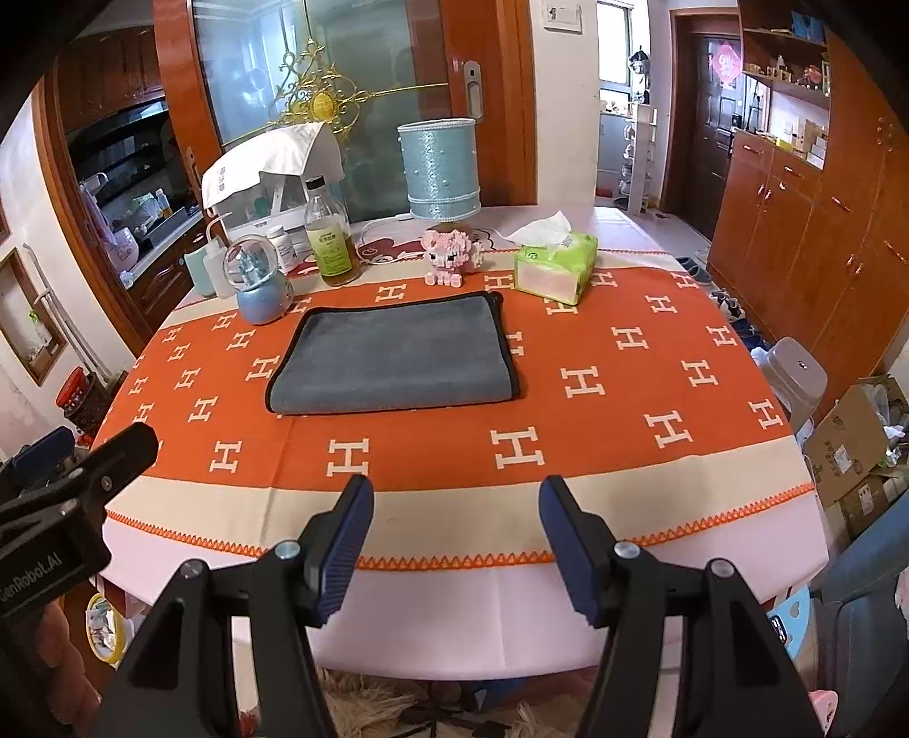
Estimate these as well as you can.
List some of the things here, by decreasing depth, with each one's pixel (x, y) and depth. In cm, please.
1. white cloth cover: [305, 150], 52.6 cm
2. pink toy figurine: [450, 255], 50.2 cm
3. blue globe humidifier: [265, 294], 49.1 cm
4. glass bottle: [327, 227], 48.9 cm
5. light blue cylindrical lamp: [440, 160], 48.2 cm
6. green tissue pack: [561, 273], 45.0 cm
7. gray folded towel: [446, 351], 41.9 cm

